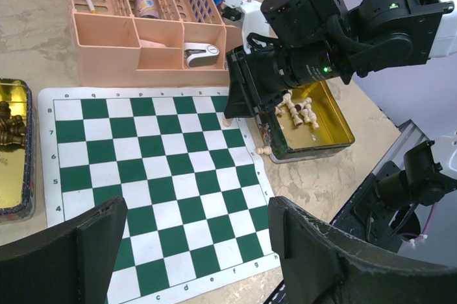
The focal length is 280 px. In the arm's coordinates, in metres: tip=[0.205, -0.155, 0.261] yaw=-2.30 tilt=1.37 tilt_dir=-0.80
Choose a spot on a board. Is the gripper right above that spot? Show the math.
Board: at (139, 144)
Going straight down, the gripper lands at: (141, 268)
Offset right in the image ≈ -0.027 m
Offset up in the image ≈ 0.176 m
Image right, in the arm's axes = (cos(yaw), sin(yaw)) = (cos(-2.30), sin(-2.30)) = (-0.666, -0.746)
Image up, in the arm's axes = (-sin(yaw), cos(yaw)) = (0.746, -0.666)
Move = offset right · image right + offset up · image up = -0.027 · (-0.666, -0.746) + 0.176 · (0.746, -0.666) = (0.149, -0.097) m
Target = tip + move = (0.205, -0.155) + (0.149, -0.097) = (0.354, -0.252) m
Length of the move = √(0.149² + (-0.097)²) = 0.178 m
Lined up (within 0.02 m)? 0.178 ≥ 0.02, so no
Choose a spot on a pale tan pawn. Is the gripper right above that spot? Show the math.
Pale tan pawn: at (265, 150)
Going straight down, the gripper lands at: (141, 268)
Offset right in the image ≈ 0.190 m
Offset up in the image ≈ 0.209 m
Image right, in the arm's axes = (cos(yaw), sin(yaw)) = (cos(-2.30), sin(-2.30)) = (-0.666, -0.746)
Image up, in the arm's axes = (-sin(yaw), cos(yaw)) = (0.746, -0.666)
Move = offset right · image right + offset up · image up = 0.190 · (-0.666, -0.746) + 0.209 · (0.746, -0.666) = (0.029, -0.281) m
Target = tip + move = (0.205, -0.155) + (0.029, -0.281) = (0.234, -0.436) m
Length of the move = √(0.029² + (-0.281)²) = 0.282 m
Lined up (within 0.02 m)? 0.282 ≥ 0.02, so no
